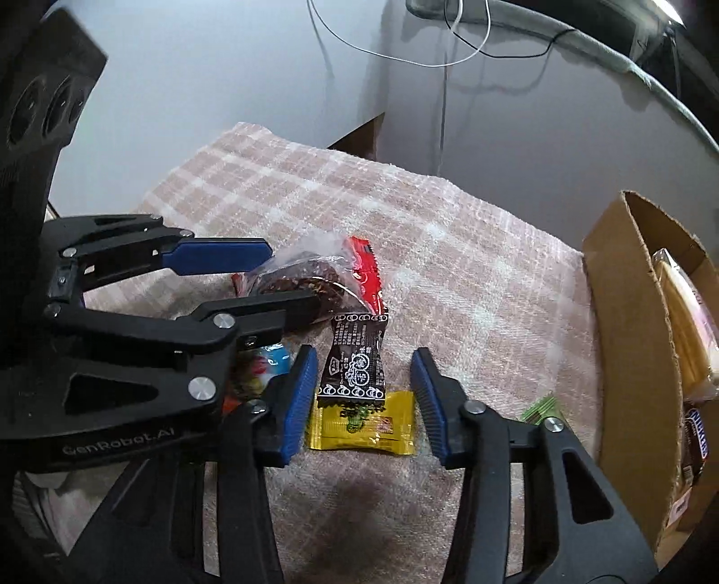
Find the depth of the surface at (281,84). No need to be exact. roughly 285 millimetres
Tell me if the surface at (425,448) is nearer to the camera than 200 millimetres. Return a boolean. true
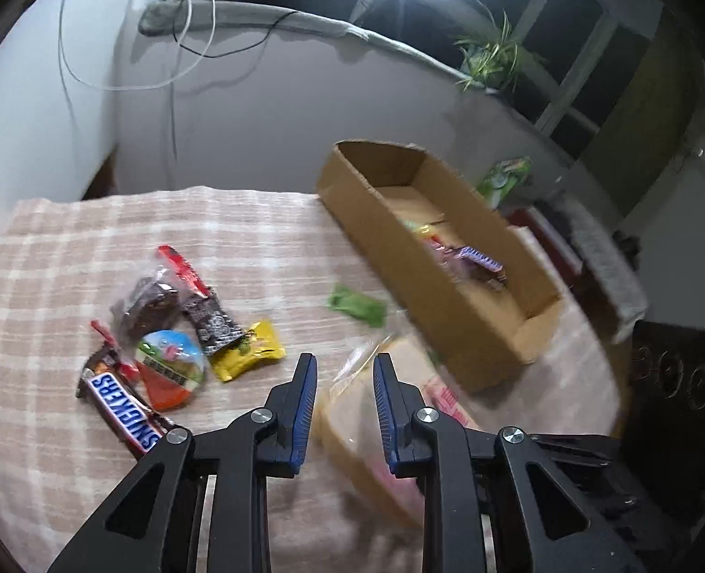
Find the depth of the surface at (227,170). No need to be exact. roughly 588 millimetres
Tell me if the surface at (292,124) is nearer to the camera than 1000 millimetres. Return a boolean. true
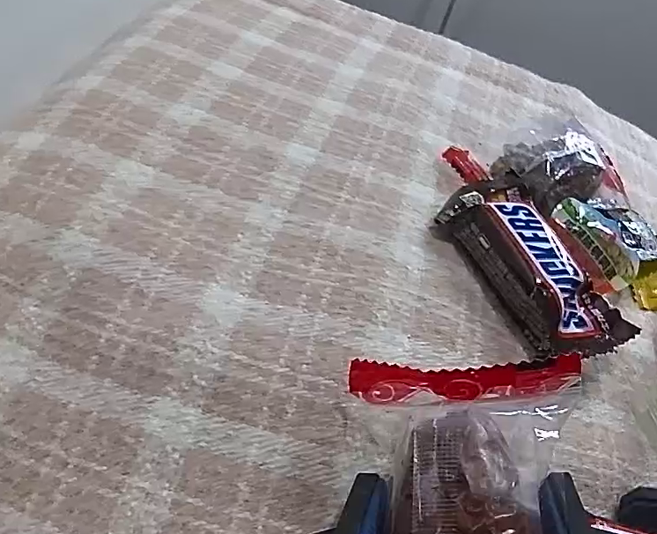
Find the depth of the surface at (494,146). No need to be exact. roughly 236 millimetres
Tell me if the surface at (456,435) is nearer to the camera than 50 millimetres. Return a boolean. false
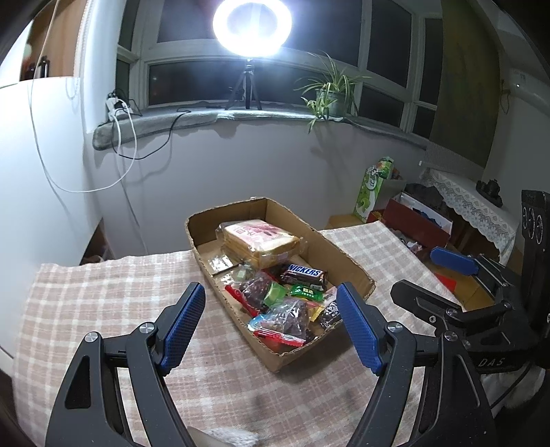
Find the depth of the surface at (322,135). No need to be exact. roughly 700 millimetres
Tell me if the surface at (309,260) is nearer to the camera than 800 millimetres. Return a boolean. true
